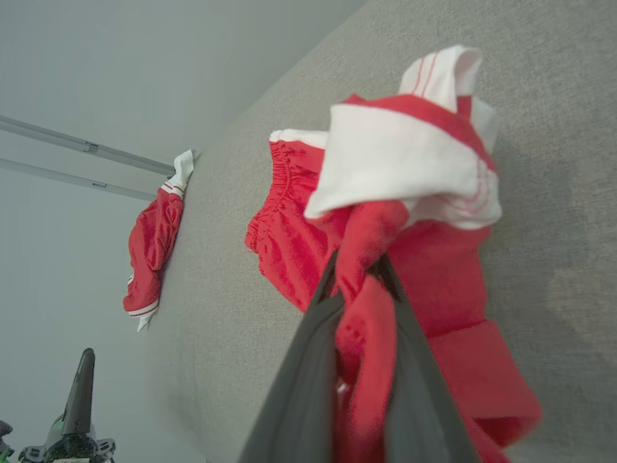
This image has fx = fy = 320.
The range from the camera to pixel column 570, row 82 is 14cm.
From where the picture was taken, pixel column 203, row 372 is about 40cm away.
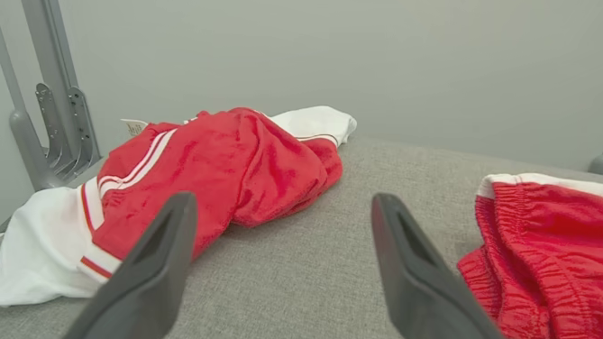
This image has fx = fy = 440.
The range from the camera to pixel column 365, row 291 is 27cm.
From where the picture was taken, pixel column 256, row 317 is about 25cm away.
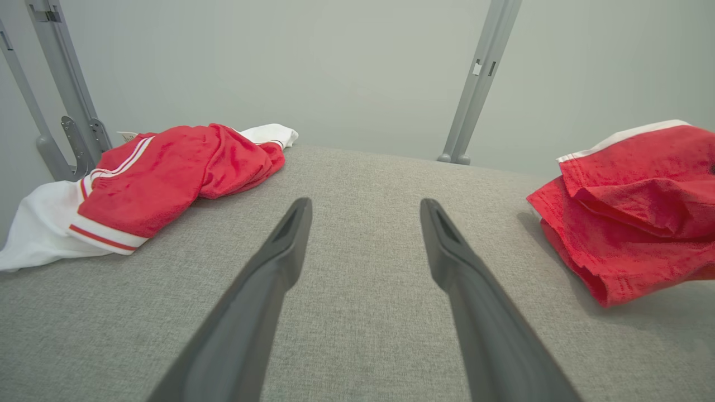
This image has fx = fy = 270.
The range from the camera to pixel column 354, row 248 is 25cm.
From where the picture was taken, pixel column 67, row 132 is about 63cm away.
